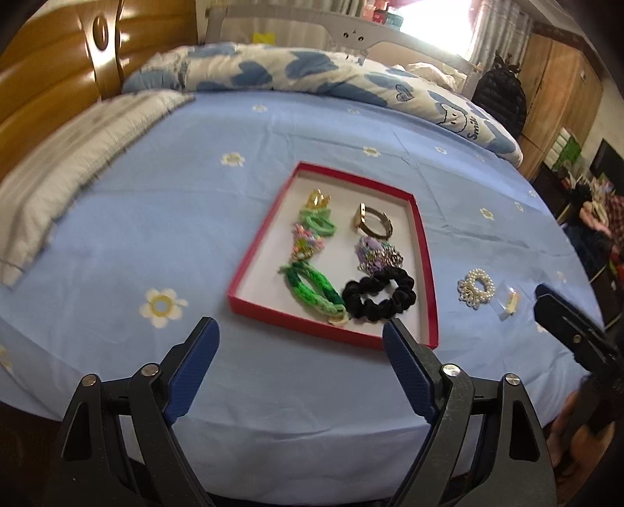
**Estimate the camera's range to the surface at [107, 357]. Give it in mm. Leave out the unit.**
164

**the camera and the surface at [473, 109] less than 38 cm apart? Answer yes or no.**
No.

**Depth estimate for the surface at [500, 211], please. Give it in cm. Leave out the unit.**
48.7

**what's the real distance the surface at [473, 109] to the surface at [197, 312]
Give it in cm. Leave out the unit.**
142.4

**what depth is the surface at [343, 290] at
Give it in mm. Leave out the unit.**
254

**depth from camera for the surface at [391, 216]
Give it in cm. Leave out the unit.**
37.3

